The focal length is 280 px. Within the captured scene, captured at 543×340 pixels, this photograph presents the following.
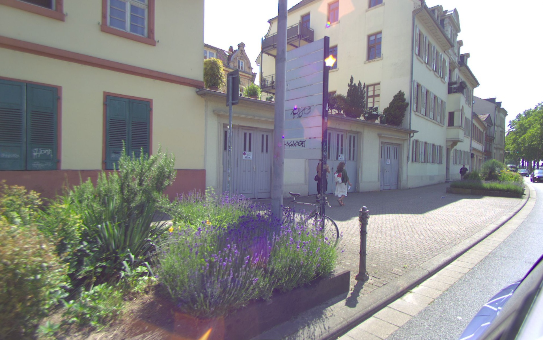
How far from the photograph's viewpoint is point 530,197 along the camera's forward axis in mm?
14384

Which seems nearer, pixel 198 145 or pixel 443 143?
pixel 198 145

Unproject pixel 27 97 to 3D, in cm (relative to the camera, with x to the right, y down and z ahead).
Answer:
(-566, -158, 662)

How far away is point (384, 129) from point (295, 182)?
733cm

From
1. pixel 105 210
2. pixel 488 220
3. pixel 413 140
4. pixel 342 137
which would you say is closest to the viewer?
pixel 105 210

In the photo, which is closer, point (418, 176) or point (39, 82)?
point (39, 82)

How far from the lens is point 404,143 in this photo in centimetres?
1770

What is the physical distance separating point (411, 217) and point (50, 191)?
31.5ft

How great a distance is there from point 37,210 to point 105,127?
203 inches

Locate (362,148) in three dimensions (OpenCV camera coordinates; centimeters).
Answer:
(510, -96, 1506)

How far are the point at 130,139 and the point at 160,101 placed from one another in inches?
57.0

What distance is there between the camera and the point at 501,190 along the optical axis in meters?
15.1

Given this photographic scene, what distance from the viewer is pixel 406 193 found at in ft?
50.0

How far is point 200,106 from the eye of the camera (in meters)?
9.58

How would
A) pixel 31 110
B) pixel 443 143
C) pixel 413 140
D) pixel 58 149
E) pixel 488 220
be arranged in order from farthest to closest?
pixel 443 143 > pixel 413 140 > pixel 488 220 > pixel 58 149 > pixel 31 110

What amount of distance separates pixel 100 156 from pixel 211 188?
3561mm

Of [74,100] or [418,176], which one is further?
[418,176]

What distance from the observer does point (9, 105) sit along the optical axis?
20.9 feet

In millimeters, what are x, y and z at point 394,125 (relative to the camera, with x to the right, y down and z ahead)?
(7264, -2244, 16104)

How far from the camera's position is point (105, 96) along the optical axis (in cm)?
770

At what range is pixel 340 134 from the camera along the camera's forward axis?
563 inches

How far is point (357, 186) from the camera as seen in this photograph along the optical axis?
49.7 ft

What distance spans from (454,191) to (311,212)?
40.9 ft
